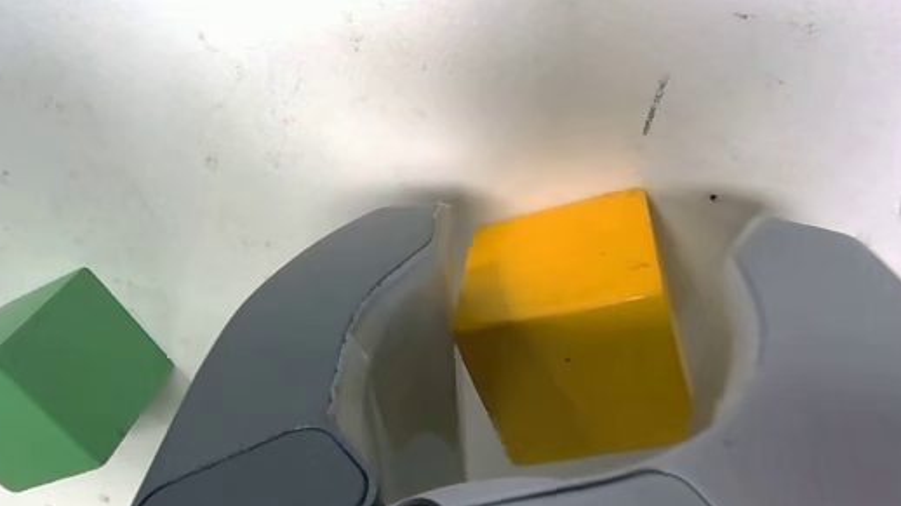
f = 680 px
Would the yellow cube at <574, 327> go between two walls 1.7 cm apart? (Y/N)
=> N.
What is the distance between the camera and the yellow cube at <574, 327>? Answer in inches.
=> I'd estimate 4.7 in.
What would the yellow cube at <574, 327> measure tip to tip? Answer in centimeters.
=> About 5.4 cm, I think.
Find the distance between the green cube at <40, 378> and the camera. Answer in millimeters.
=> Looks like 167 mm.
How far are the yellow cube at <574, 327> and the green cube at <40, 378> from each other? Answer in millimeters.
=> Best guess: 133 mm.
